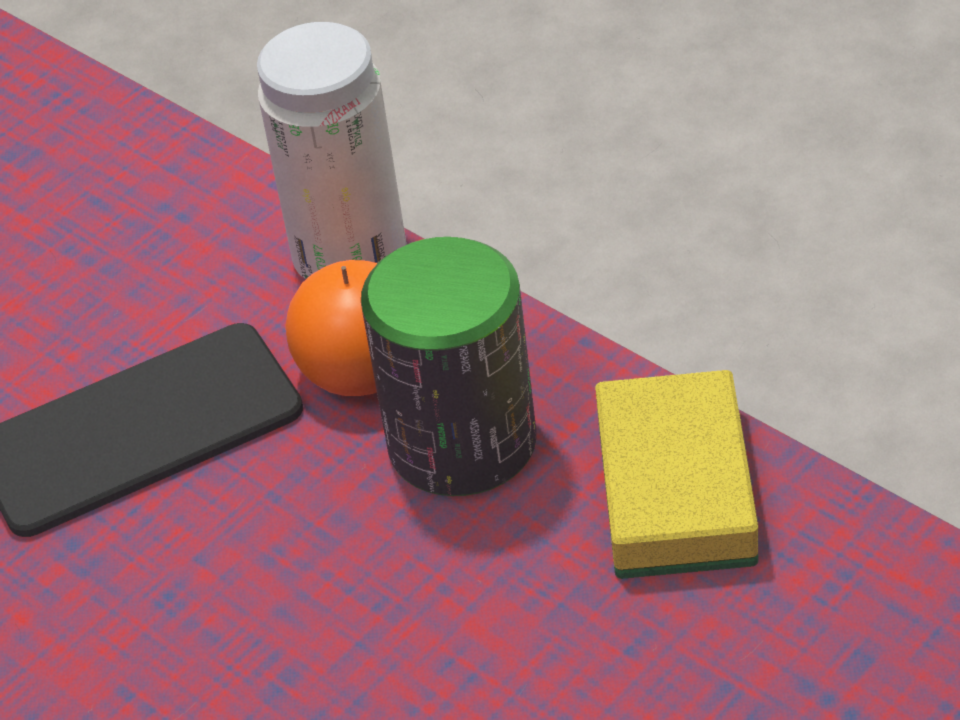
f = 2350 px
> The phone near column 140, row 427 further away than the spot at pixel column 755, row 123? Return a boolean.
False
> distance camera the spot at pixel column 247, row 417
(in centimetres)
Its depth is about 117.9 centimeters.
> Range to the can near column 450, row 364, in centimetres?
It's about 107.0 centimeters away.
